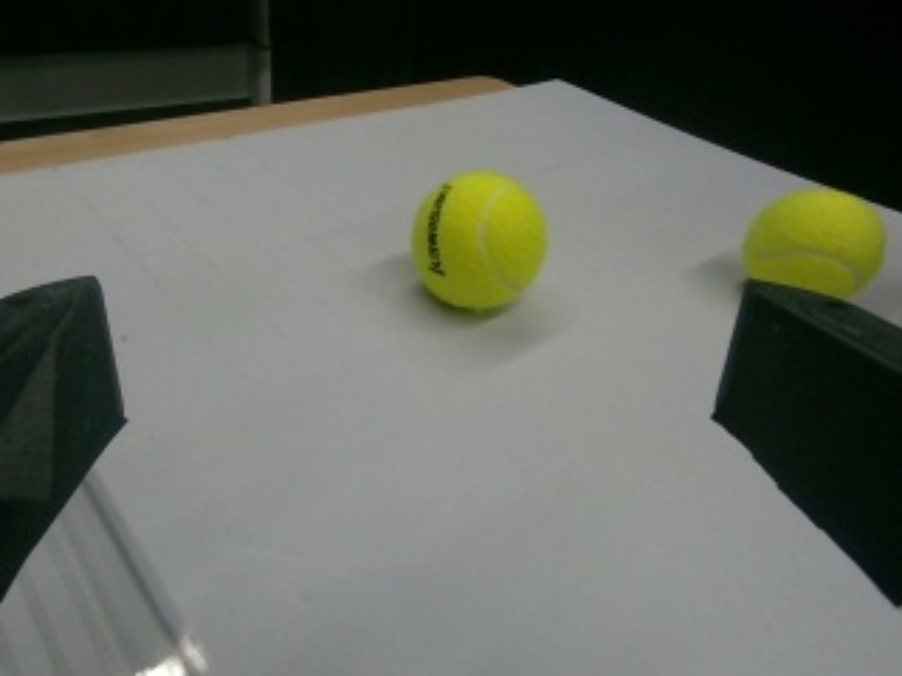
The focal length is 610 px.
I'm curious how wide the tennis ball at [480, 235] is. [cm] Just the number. 6.2
